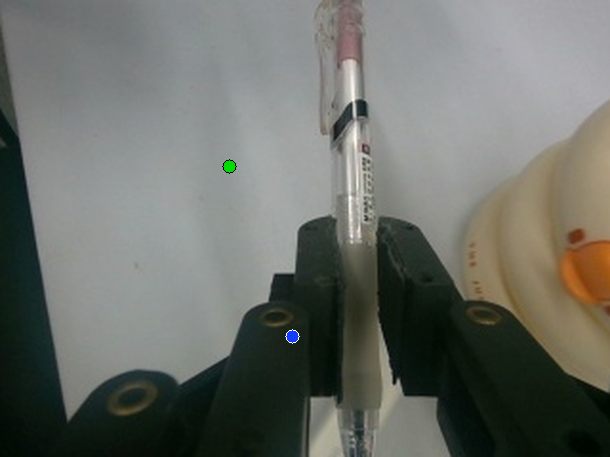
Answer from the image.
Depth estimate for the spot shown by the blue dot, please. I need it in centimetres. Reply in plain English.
Maybe 6.5 centimetres.
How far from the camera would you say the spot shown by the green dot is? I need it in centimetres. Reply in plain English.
20.4 centimetres, roughly.
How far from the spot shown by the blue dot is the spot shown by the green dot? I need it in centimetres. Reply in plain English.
It's about 15.1 centimetres.
